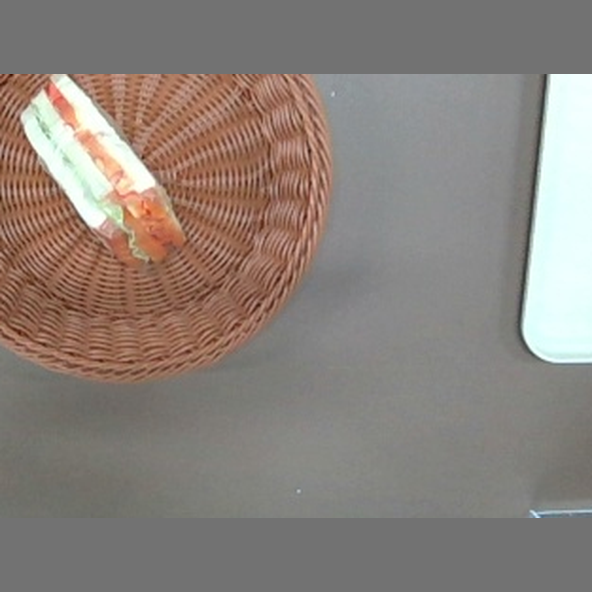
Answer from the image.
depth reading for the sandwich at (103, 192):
43.2 cm
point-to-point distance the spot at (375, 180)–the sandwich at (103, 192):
23.3 cm
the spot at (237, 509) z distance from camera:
63.1 cm
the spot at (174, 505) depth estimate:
62.1 cm
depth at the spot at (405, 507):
65.4 cm
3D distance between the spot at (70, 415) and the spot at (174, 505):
12.0 cm
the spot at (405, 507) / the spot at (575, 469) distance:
14.9 cm
